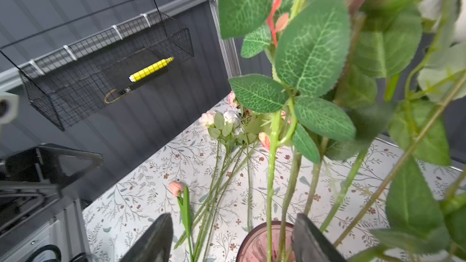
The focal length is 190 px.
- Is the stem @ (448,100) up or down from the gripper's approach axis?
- up
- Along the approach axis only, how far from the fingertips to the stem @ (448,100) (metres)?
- 0.041 metres
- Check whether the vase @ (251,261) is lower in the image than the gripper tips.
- yes
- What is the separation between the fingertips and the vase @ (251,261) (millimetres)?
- 169 millimetres
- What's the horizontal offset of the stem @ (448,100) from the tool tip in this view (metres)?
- right by 0.130 metres
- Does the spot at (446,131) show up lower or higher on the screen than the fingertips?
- higher
